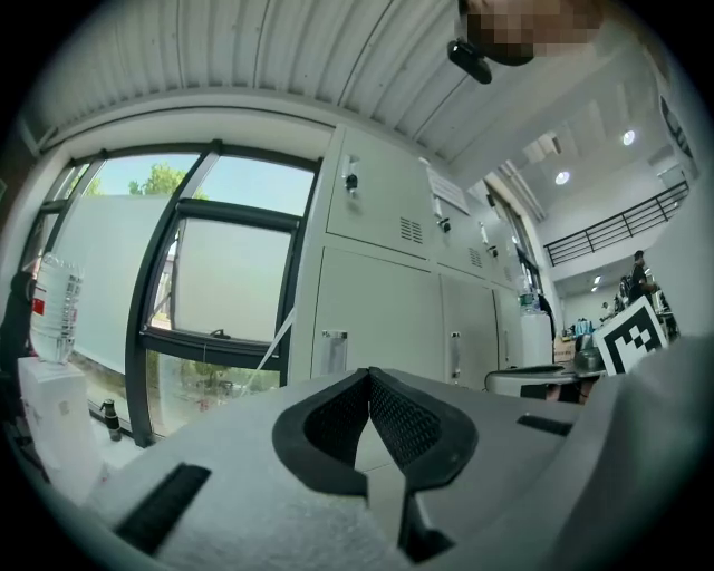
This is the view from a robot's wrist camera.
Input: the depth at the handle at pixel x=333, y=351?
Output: Roughly 0.253 m.
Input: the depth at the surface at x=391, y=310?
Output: Roughly 0.315 m.
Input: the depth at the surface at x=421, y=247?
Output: Roughly 0.396 m.
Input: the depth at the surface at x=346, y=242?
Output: Roughly 0.313 m.
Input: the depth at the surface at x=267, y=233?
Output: Roughly 1.007 m.
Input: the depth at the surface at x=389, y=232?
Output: Roughly 0.365 m.
